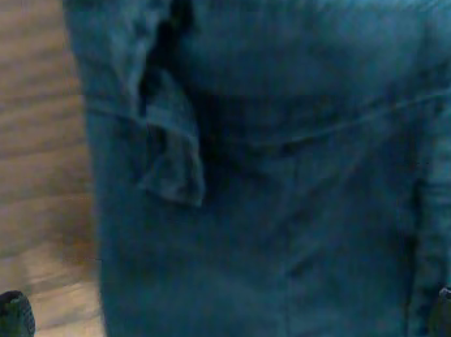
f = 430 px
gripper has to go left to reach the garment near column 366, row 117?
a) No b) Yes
a

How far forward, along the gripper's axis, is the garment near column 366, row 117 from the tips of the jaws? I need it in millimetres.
20 mm

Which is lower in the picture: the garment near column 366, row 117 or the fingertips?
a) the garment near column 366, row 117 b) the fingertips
b

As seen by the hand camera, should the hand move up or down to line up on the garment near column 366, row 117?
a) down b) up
b

